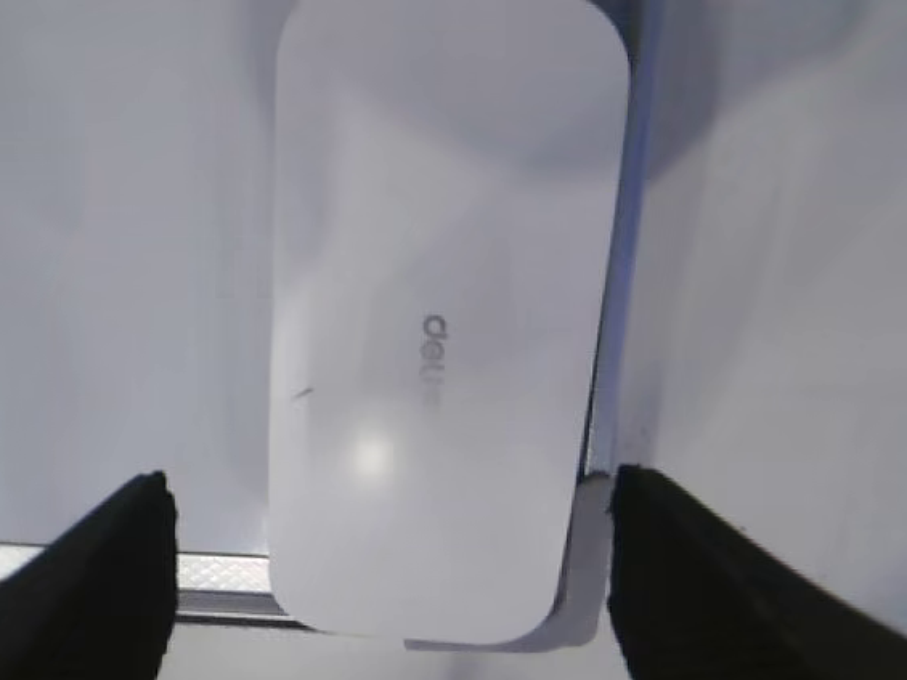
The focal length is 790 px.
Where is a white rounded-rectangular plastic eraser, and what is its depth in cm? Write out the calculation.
Position in the image: (448, 129)
Edge pixels: (273, 316), (598, 323)
Span in the image = √((598 − 273)² + (323 − 316)²) = 325 px
Actual span ≈ 6.2 cm
Distance = focal length × actual span ÷ span in the image = 790 × 6.2 ÷ 325 = 15.1 cm
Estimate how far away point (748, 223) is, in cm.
18.6
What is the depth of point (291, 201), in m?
0.144
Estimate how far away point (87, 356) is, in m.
0.199
